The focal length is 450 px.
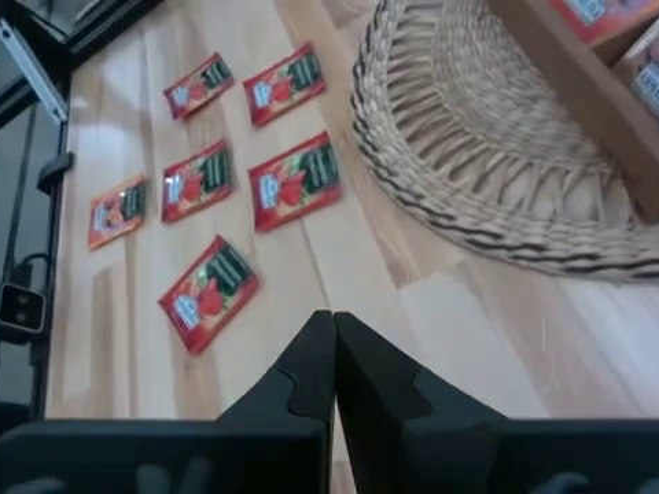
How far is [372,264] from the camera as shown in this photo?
293 millimetres

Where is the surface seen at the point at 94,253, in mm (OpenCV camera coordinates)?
(-235, 6, 425)

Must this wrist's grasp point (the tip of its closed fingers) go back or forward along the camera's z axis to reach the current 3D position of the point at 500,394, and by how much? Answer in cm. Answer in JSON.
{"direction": "forward", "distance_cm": 12.2}

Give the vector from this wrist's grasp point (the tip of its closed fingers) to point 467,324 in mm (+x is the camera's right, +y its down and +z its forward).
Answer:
(75, 24, 143)

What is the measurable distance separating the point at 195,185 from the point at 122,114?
207mm

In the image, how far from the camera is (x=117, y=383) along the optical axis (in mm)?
340

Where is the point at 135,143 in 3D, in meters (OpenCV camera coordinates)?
(-0.217, -0.116, 0.479)

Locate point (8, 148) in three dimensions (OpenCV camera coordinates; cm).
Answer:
(-208.2, -63.9, 270.5)

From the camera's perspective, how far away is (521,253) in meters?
0.255

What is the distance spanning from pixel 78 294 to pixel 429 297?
0.331m

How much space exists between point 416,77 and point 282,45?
0.163 meters

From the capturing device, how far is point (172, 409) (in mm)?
308

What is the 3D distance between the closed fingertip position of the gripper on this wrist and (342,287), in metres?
0.185

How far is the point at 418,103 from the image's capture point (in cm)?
33.1

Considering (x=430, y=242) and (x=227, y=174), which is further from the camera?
(x=227, y=174)

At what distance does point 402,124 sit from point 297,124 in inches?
3.85

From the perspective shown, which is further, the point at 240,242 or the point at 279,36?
the point at 279,36

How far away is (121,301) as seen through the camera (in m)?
0.379

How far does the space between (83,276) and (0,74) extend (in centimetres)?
387.9

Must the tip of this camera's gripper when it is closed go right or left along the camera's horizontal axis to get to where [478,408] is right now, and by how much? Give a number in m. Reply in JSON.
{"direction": "right", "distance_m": 0.020}

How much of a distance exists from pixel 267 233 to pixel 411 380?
0.278m

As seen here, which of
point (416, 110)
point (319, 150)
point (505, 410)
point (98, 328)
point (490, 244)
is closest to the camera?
point (505, 410)

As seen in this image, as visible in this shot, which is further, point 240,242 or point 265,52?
point 265,52

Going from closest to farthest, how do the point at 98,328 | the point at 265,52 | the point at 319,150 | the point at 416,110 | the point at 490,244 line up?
the point at 490,244, the point at 416,110, the point at 319,150, the point at 98,328, the point at 265,52

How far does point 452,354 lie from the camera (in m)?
0.249

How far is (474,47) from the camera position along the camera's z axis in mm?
331

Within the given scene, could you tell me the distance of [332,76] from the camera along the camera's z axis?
1.272 feet
